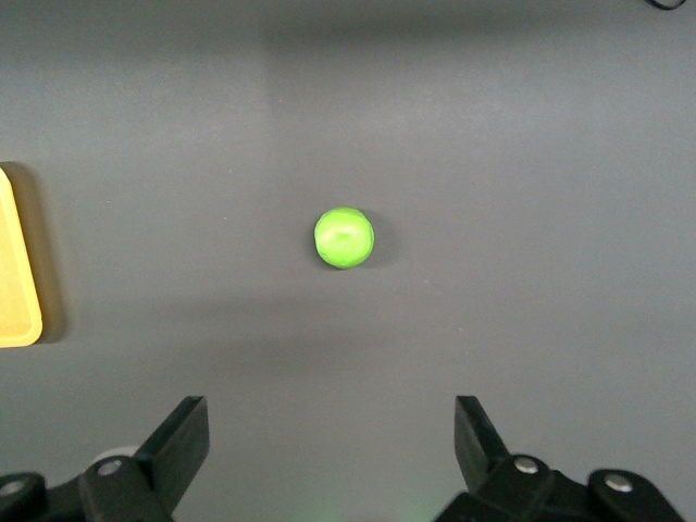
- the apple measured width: 7.6 cm
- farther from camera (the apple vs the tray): the tray
